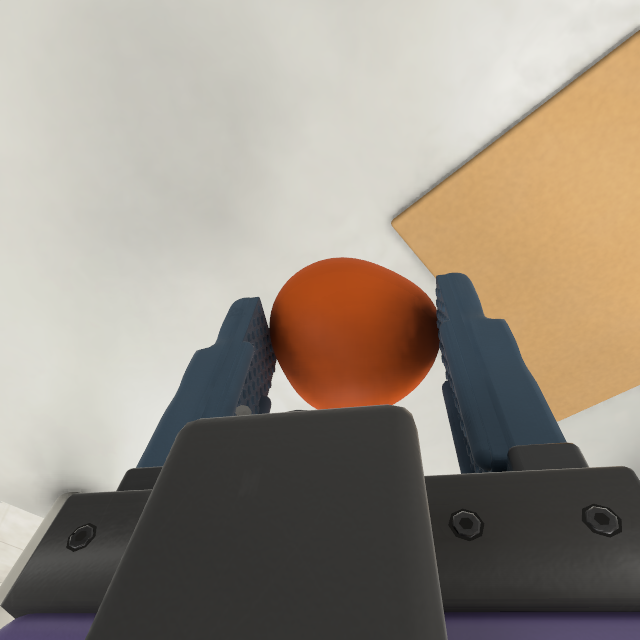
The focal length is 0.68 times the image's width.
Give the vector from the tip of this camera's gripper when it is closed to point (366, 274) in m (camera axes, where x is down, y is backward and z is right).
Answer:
(-0.015, 0.007, 0.005)

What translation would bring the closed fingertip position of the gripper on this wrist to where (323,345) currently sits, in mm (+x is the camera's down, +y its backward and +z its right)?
(8, 19, -10)

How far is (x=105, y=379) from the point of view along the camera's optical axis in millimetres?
478

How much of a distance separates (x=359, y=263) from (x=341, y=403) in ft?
0.161

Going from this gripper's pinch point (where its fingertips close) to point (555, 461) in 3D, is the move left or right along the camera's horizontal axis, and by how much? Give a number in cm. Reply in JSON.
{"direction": "right", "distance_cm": 3.1}

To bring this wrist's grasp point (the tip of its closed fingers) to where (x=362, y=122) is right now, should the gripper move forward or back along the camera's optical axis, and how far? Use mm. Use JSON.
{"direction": "forward", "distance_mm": 160}

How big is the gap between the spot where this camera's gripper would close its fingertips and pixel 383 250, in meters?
0.225

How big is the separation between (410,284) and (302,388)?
0.172 feet

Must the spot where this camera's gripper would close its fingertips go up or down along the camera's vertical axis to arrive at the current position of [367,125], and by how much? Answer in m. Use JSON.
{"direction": "up", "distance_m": 0.140}

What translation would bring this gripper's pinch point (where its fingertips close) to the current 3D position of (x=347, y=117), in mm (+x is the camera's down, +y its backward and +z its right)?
(-145, -159, 9)

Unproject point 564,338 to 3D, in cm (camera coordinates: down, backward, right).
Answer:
(1.7, -39.5, 21.8)

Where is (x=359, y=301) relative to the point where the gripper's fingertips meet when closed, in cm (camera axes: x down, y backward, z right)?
(-0.6, 1.6, 0.2)

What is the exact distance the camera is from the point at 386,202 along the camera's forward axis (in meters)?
0.349

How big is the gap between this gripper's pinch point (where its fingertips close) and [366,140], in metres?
0.214

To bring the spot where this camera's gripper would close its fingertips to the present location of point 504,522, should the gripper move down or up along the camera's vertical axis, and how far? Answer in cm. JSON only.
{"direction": "down", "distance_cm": 2.9}

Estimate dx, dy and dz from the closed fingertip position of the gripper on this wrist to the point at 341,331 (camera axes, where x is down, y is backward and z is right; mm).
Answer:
(4, 19, -4)

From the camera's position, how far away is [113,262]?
397mm

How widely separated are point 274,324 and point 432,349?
0.054 meters

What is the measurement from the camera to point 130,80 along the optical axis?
1.033 feet

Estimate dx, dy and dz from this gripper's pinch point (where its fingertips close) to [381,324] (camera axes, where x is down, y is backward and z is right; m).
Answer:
(0.002, 0.018, 0.009)
